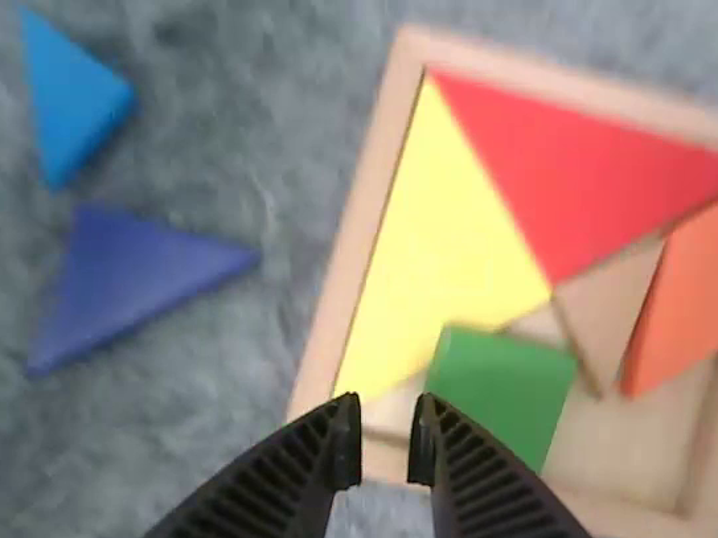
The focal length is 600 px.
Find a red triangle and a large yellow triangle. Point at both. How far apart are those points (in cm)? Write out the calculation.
Red triangle: at (589, 184), depth ≈ 17.0 cm
Large yellow triangle: at (454, 261), depth ≈ 16.9 cm
Gap in the image plane ≈ 4.4 cm
Depth gap = 17.0 − 16.9 = 0.1 cm
Distance = √(gap in the image plane² + depth gap²) = √(4.4² + 0.1²) = 4.4 cm
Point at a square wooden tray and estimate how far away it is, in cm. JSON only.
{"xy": [647, 481], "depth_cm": 17.1}
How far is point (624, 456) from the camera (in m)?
0.17
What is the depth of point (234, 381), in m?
0.17
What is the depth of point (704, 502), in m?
0.17
